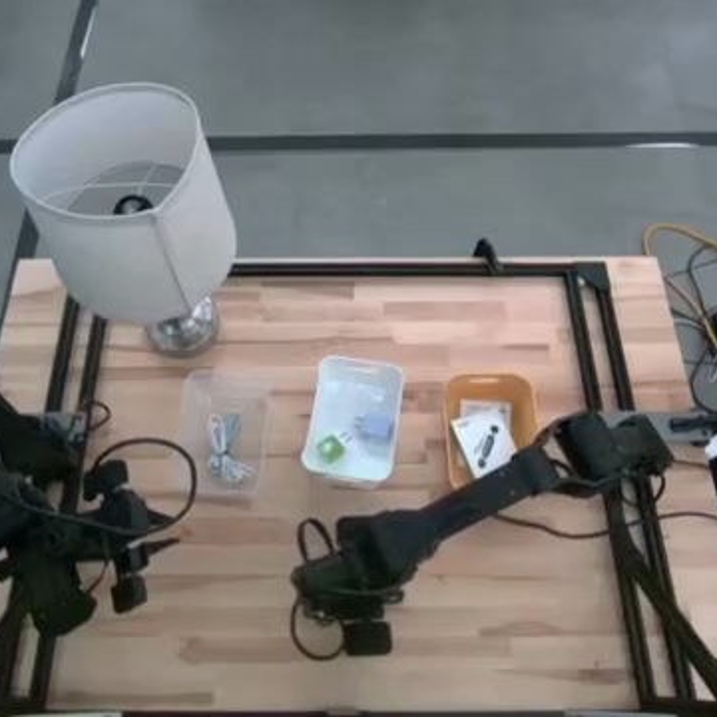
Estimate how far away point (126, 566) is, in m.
0.77
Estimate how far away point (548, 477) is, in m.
0.66
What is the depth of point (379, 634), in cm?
82.0
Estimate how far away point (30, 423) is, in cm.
90.4
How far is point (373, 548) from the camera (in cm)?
71.4
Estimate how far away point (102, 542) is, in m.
0.73
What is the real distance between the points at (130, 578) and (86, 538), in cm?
7.0
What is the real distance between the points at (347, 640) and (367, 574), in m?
0.14
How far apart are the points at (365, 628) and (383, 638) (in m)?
0.03
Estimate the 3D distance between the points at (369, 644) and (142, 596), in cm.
29.3
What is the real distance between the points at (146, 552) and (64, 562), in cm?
11.1
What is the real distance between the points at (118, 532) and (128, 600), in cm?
8.1
